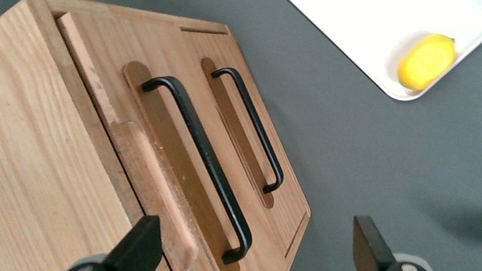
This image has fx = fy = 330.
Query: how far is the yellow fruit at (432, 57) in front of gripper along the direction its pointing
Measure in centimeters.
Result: Around 27.1 cm.
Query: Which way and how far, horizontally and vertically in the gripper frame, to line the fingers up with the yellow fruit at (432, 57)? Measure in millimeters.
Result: Right 208 mm, then up 85 mm.
